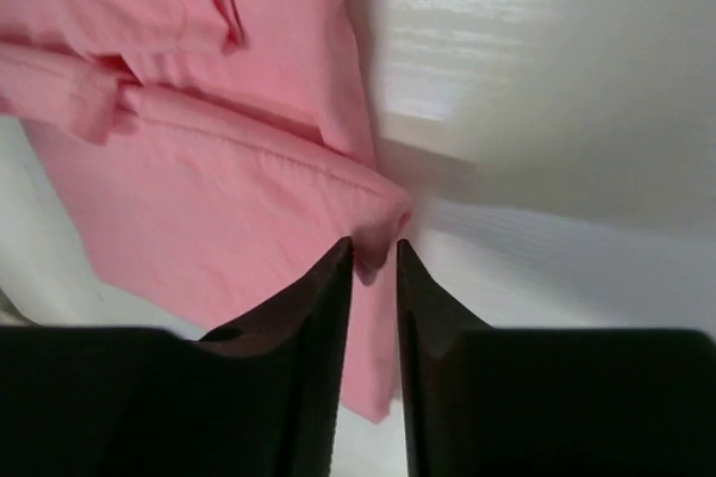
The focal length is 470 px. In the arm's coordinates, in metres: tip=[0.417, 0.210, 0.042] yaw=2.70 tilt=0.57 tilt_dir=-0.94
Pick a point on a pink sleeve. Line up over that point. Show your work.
Pink sleeve: pixel (64, 91)
Spot straight below the gripper: (378, 242)
Gap right in the image ≈ -0.143 m
Gap up in the image ≈ 0.026 m
Image right, in the arm's axes = (cos(yaw), sin(yaw)) = (cos(2.70), sin(2.70)) = (-0.904, 0.427)
Image up, in the arm's axes = (-sin(yaw), cos(yaw)) = (-0.427, -0.904)
Move = gap right × image right + gap up × image up = -0.143 × (-0.904, 0.427) + 0.026 × (-0.427, -0.904) = (0.118, -0.085) m
New position = tip + move = (0.417, 0.210) + (0.118, -0.085) = (0.535, 0.125) m
Length of the move = √(0.118² + (-0.085)²) = 0.145 m
Lined up before moving (within 0.02 m)? 0.145 ≥ 0.02, so no
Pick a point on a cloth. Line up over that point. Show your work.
Cloth: pixel (179, 54)
Spot straight below the gripper: (378, 242)
Gap right in the image ≈ -0.088 m
Gap up in the image ≈ 0.046 m
Image right, in the arm's axes = (cos(yaw), sin(yaw)) = (cos(2.70), sin(2.70)) = (-0.904, 0.427)
Image up, in the arm's axes = (-sin(yaw), cos(yaw)) = (-0.427, -0.904)
Move = gap right × image right + gap up × image up = -0.088 × (-0.904, 0.427) + 0.046 × (-0.427, -0.904) = (0.060, -0.079) m
New position = tip + move = (0.417, 0.210) + (0.060, -0.079) = (0.477, 0.131) m
Length of the move = √(0.060² + (-0.079)²) = 0.099 m
Lined up before moving (within 0.02 m)? 0.099 ≥ 0.02, so no
